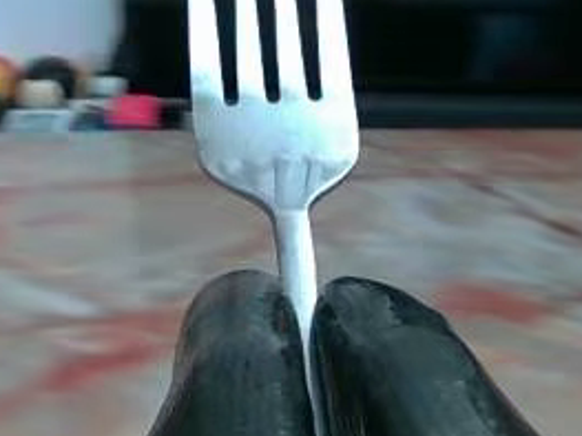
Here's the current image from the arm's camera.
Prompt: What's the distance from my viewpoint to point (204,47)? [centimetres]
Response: 12.6 cm

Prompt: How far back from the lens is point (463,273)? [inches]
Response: 21.6 in

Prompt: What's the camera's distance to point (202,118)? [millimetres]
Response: 122 mm

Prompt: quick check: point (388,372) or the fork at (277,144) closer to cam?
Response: point (388,372)

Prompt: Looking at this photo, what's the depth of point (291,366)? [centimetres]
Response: 7.8 cm

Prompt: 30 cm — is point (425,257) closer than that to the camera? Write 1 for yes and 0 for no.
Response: 0

